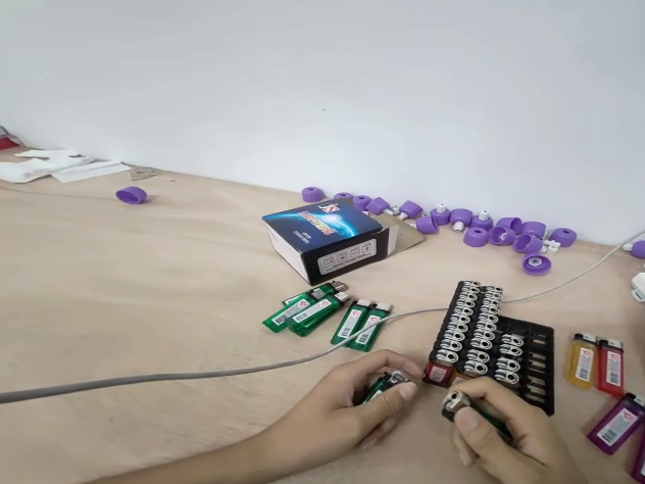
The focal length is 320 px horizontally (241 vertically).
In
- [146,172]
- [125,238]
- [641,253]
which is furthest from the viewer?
[146,172]

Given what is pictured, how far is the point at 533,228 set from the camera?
0.45 meters

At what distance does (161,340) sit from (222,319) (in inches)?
2.49

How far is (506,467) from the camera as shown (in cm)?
17.2

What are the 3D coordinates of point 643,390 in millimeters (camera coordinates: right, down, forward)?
(307, 192, 237)

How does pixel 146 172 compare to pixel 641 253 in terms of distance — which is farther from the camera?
pixel 146 172

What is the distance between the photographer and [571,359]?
27.8 centimetres

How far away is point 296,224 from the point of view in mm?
436

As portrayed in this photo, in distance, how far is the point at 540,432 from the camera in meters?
0.18

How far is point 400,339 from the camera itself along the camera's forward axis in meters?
0.34

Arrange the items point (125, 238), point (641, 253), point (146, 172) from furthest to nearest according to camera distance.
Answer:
point (146, 172) > point (125, 238) > point (641, 253)

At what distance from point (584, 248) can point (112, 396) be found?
0.65m

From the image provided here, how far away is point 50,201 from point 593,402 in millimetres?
927

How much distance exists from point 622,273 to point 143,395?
0.61m

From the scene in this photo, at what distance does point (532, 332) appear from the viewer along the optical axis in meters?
0.31

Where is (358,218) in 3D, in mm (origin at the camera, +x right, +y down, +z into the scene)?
(52, -41, 427)

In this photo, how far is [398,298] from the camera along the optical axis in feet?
1.27

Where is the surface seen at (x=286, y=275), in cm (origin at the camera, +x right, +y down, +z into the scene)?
(-4.3, 6.2, 46.2)

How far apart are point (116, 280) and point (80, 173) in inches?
19.04

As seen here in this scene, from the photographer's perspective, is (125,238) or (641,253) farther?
(125,238)

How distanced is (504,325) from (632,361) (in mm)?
139

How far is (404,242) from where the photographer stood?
0.49 meters
